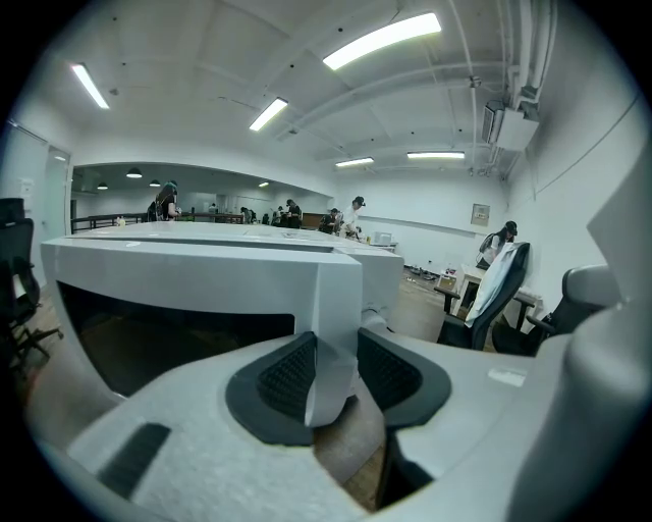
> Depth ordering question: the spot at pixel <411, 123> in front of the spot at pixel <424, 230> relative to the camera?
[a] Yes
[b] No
a
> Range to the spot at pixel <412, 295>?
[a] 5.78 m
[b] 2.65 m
b
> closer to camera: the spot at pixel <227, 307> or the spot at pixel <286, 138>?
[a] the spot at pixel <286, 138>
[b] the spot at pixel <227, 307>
b
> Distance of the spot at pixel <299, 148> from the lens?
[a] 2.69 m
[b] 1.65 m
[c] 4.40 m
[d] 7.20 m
c
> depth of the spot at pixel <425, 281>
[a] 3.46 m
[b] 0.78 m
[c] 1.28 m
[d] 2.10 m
a
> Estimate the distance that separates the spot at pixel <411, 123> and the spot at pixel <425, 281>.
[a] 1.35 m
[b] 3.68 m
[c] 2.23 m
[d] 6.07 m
b
